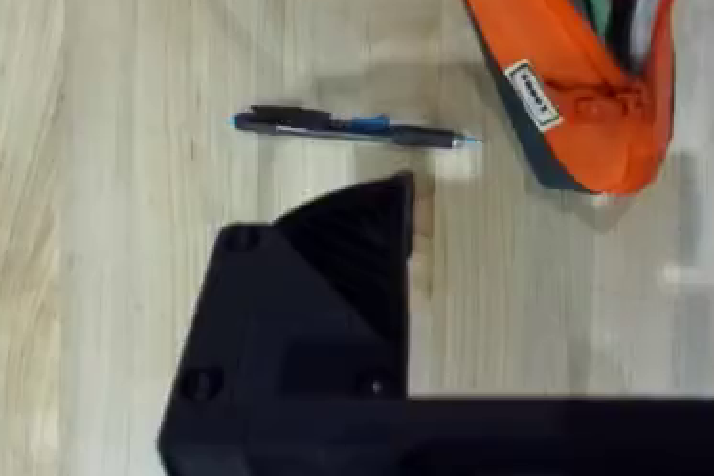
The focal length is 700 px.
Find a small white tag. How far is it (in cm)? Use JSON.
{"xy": [529, 86], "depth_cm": 35.4}
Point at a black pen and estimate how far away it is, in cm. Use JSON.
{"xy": [282, 121], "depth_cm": 40.3}
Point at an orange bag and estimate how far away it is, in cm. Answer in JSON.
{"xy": [584, 81], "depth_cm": 32.0}
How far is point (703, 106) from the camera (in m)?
0.389
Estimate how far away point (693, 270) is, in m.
0.391
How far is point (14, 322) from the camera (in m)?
0.432
